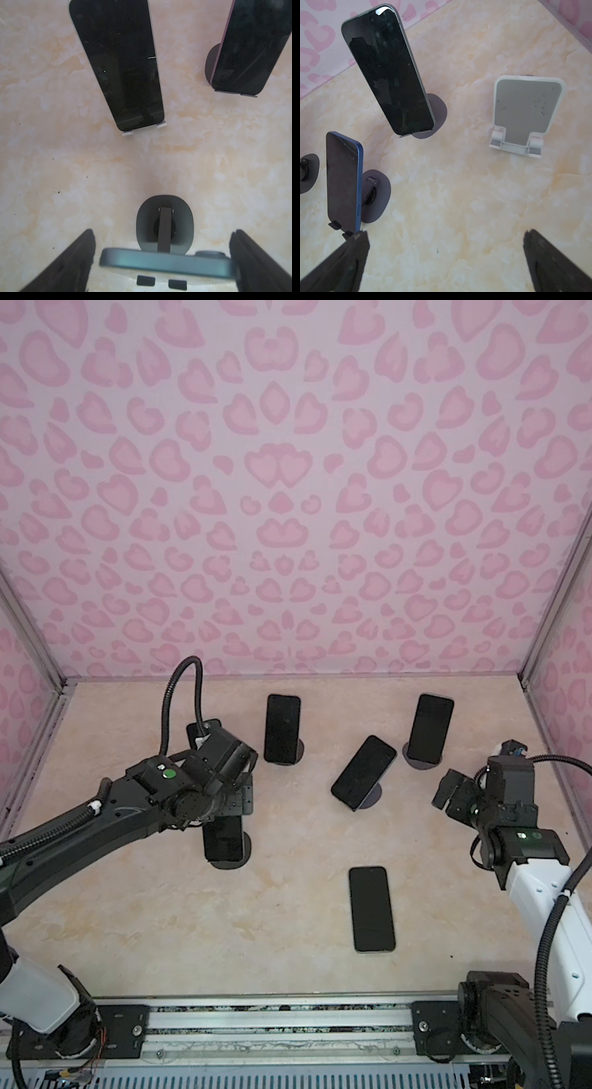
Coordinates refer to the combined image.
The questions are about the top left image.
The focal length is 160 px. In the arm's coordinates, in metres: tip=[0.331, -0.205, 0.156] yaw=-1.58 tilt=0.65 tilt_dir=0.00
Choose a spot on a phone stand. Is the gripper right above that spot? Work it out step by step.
Phone stand: at (164, 221)
Where the gripper would land: (161, 240)
Gap right in the picture ≈ 0.004 m
Gap up in the picture ≈ -0.019 m (measured parallel to the ground, though from here the point appears above the landing spot)
Picture right, in the arm's axes = (cos(yaw), sin(yaw)) = (cos(-1.58), sin(-1.58)) = (-0.009, -1.000)
Picture up, in the arm's axes = (-sin(yaw), cos(yaw)) = (1.000, -0.009)
Move = gap right · picture right + gap up · picture up = 0.004 · (-0.009, -1.000) + (-0.019) · (1.000, -0.009) = (-0.019, -0.004) m
New position = tip + move = (0.331, -0.205) + (-0.019, -0.004) = (0.312, -0.209) m
Length of the move = √((-0.019)² + (-0.004)²) = 0.019 m
Lined up (within 0.02 m)? 0.019 < 0.02, so yes
